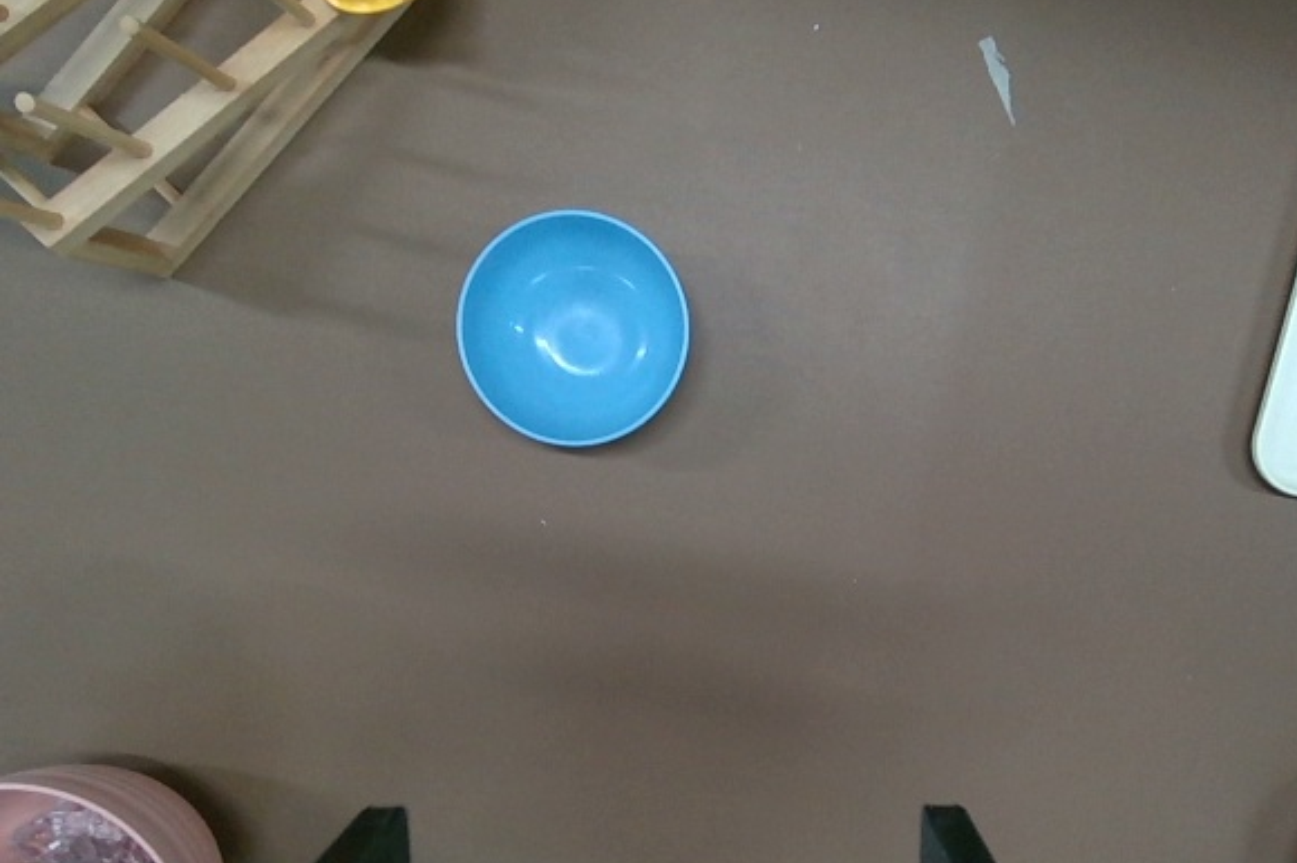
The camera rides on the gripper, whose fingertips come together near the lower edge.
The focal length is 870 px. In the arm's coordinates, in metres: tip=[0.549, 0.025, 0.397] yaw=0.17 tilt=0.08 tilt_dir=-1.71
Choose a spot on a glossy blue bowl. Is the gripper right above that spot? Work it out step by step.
Glossy blue bowl: at (573, 320)
Spot straight below the gripper: (721, 494)
Error right in the image ≈ -0.089 m
Error up in the image ≈ 0.112 m
Image right, in the arm's axes = (cos(yaw), sin(yaw)) = (cos(0.17), sin(0.17)) = (0.986, 0.169)
Image up, in the arm's axes = (-sin(yaw), cos(yaw)) = (-0.169, 0.986)
Move = error right · image right + error up · image up = -0.089 · (0.986, 0.169) + 0.112 · (-0.169, 0.986) = (-0.107, 0.095) m
Target = tip + move = (0.549, 0.025) + (-0.107, 0.095) = (0.442, 0.120) m
Length of the move = √((-0.107)² + 0.095²) = 0.143 m
Lined up (within 0.02 m)? 0.143 ≥ 0.02, so no
